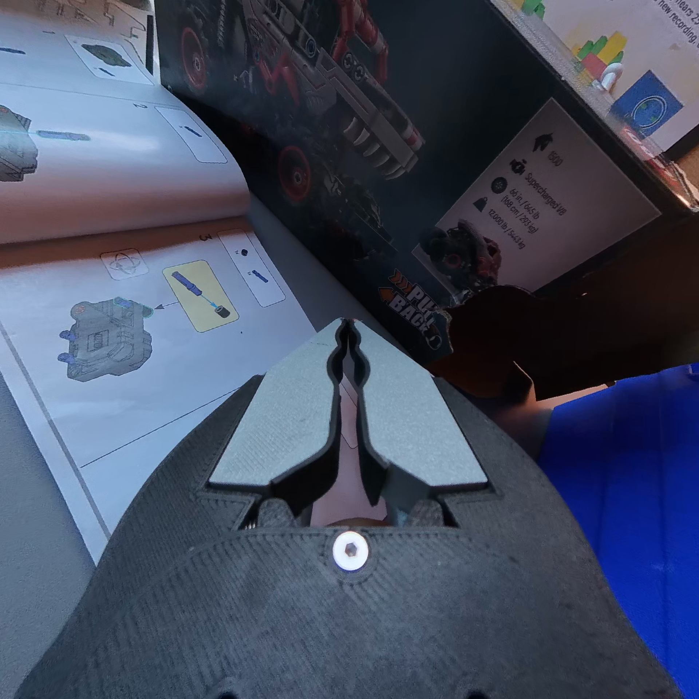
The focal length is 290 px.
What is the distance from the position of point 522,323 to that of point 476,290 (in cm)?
10.6

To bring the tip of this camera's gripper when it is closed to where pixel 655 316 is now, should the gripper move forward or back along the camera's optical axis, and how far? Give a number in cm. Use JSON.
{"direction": "forward", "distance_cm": 2.4}

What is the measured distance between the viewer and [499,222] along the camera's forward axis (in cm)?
12.7

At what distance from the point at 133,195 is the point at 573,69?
19.5cm

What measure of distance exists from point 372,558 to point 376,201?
154mm

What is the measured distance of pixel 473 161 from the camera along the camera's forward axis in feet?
0.392

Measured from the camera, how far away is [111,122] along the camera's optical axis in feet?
0.471

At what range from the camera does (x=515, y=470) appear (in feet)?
0.222

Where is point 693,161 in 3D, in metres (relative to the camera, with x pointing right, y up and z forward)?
(0.218, 0.120, 0.186)

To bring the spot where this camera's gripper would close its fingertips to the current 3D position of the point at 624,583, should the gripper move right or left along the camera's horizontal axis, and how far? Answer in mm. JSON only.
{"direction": "right", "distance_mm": 115}

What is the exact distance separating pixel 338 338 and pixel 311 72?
0.126m

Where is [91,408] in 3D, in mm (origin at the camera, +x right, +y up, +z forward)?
(-104, -24, 119)

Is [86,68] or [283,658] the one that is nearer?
[283,658]

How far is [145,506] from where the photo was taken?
60mm

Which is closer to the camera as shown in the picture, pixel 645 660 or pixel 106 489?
pixel 645 660

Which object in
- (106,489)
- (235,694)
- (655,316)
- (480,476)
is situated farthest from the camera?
(655,316)

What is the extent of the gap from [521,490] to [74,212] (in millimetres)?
192

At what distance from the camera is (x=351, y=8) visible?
11.4cm

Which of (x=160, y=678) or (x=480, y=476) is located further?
(x=480, y=476)

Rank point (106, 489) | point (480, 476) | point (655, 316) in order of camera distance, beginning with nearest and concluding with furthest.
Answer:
point (480, 476) → point (106, 489) → point (655, 316)

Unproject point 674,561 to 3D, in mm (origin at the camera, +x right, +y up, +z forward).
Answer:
(128, -83, 115)

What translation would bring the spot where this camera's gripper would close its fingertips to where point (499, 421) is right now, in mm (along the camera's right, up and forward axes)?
(114, -68, 69)

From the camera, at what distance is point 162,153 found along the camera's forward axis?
0.482 feet

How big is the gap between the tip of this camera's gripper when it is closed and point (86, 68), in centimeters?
22.4

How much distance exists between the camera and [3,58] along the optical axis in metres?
0.154

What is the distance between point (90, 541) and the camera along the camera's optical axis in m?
0.104
